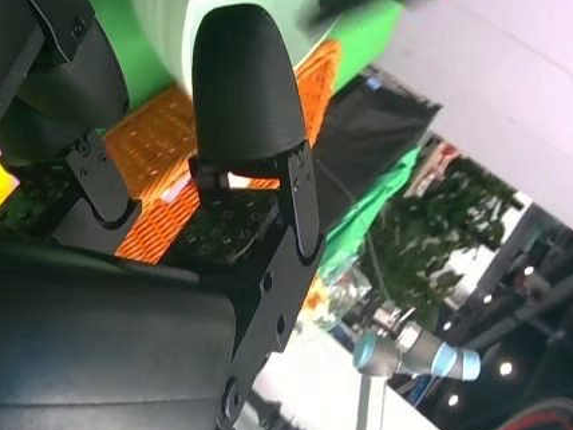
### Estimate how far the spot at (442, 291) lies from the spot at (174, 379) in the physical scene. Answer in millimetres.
I'd say 4271 mm.

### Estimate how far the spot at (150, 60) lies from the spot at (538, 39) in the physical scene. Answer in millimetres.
I'd say 2235 mm.

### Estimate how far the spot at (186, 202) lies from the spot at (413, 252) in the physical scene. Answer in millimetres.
I'd say 3785 mm.

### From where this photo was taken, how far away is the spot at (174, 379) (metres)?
Approximately 0.067 m.

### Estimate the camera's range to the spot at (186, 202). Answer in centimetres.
Estimated at 54.0 cm.

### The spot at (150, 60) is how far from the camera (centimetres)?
The spot at (150, 60) sits about 39.7 cm away.

